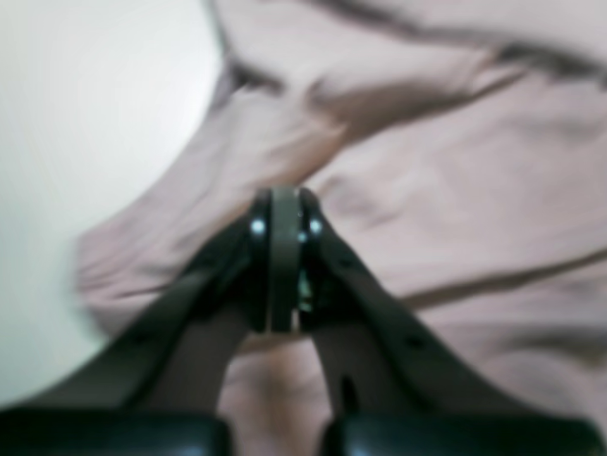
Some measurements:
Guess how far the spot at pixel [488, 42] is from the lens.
The spot at pixel [488, 42] sits about 0.235 m away.
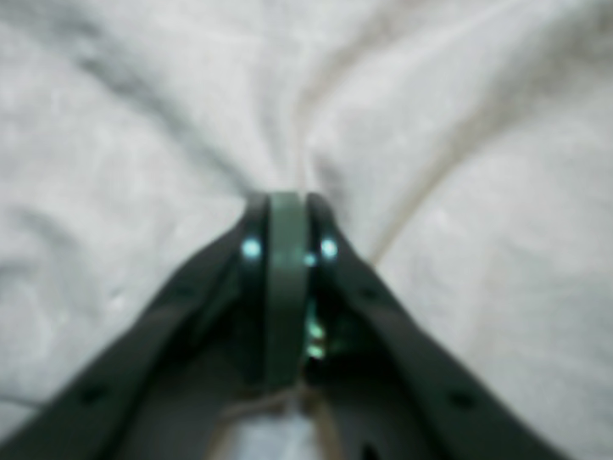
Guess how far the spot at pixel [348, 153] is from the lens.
The spot at pixel [348, 153] sits about 0.126 m away.
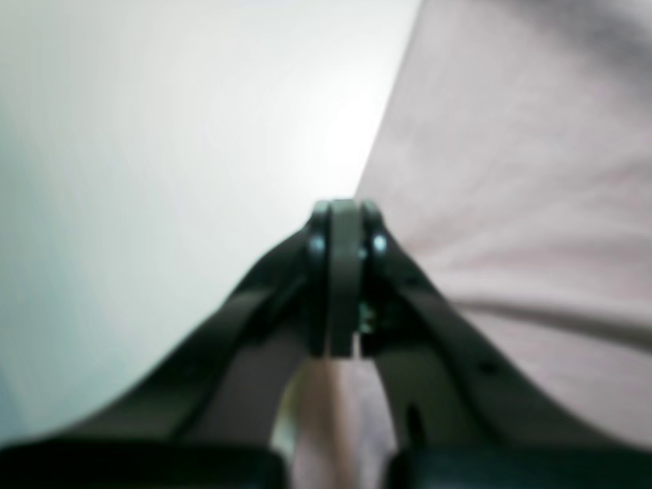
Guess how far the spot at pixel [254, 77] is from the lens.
The spot at pixel [254, 77] sits about 0.184 m away.
